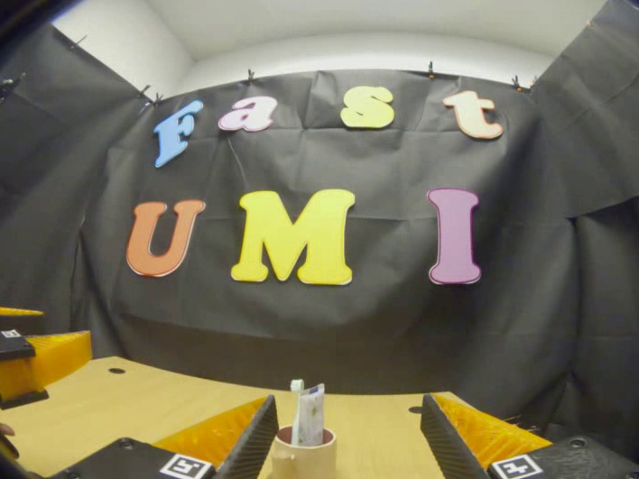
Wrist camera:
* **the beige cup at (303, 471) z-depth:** 22.5 cm
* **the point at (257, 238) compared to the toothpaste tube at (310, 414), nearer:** the toothpaste tube at (310, 414)
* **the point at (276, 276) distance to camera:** 78.0 cm
